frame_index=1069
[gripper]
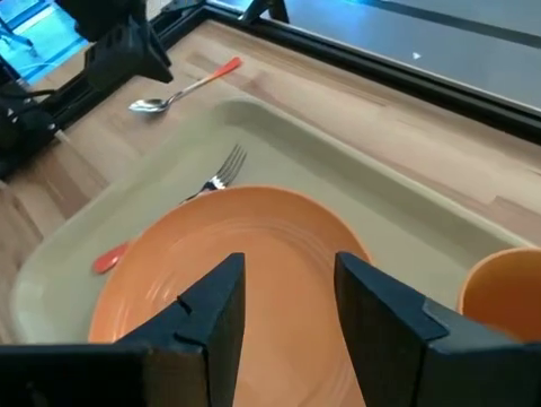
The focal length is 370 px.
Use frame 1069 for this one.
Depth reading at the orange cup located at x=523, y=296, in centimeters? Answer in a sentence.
From the lens, the orange cup located at x=523, y=296 is about 23 cm away.

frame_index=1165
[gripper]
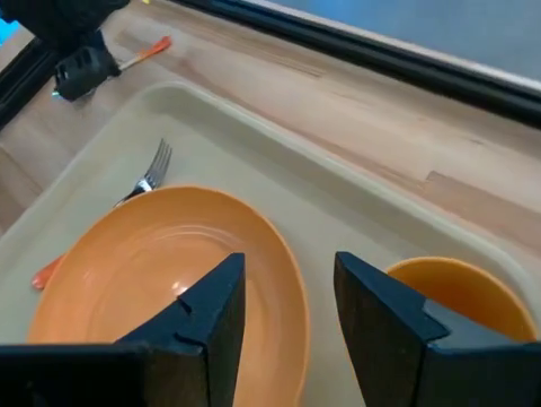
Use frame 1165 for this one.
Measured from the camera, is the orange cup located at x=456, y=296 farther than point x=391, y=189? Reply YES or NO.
NO

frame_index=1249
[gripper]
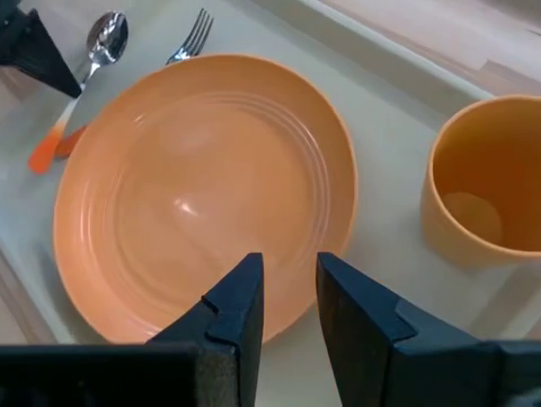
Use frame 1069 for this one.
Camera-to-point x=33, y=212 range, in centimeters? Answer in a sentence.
From where the picture was taken, point x=33, y=212 is about 46 cm away.

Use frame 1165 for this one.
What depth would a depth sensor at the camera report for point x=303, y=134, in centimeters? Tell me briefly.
The range from the camera to point x=303, y=134 is 36 cm.

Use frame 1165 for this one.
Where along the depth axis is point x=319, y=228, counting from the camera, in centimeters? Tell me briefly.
The z-distance from the camera to point x=319, y=228 is 32 cm.

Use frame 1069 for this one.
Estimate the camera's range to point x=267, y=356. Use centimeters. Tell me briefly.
Measured from the camera, point x=267, y=356 is 30 cm away.

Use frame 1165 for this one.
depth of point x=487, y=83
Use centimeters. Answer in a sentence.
As far as I can tell, point x=487, y=83 is 32 cm from the camera.

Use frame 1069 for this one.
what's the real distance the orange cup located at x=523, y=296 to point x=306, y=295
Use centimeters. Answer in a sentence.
The direct distance between the orange cup located at x=523, y=296 and point x=306, y=295 works out to 16 cm.

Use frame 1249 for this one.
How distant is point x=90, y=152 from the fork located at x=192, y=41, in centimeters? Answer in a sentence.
The distance separating the fork located at x=192, y=41 and point x=90, y=152 is roughly 15 cm.

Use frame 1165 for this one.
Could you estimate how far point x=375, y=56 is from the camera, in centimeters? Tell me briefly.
The distance between the lens and point x=375, y=56 is 36 cm.

